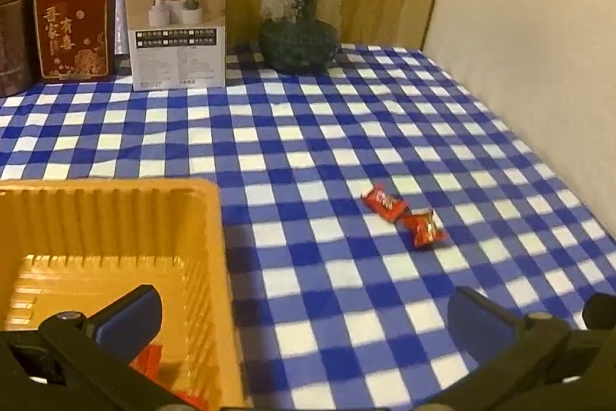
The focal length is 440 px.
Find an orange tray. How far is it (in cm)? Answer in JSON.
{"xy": [211, 257], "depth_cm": 29.4}
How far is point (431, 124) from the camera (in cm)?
60.1
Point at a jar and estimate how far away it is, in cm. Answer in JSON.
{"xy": [299, 15], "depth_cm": 59.7}
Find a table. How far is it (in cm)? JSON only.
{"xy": [317, 139], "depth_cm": 53.5}
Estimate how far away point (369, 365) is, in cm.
30.4
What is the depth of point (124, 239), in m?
0.35
